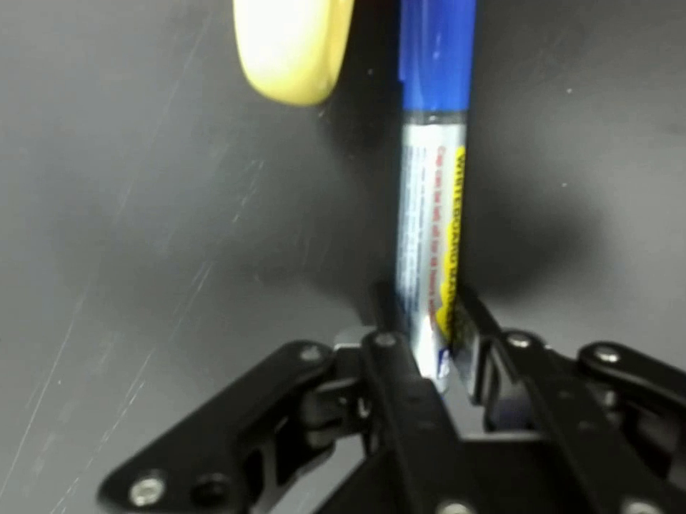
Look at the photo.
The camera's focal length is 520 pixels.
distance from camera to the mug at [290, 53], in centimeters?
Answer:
9 centimeters
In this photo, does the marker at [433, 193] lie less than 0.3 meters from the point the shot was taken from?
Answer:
yes
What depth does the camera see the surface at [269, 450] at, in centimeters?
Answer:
11 centimeters
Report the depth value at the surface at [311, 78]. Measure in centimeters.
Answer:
10 centimeters
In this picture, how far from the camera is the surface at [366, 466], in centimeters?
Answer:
9 centimeters
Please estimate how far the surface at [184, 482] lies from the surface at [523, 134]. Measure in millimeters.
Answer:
129 millimeters
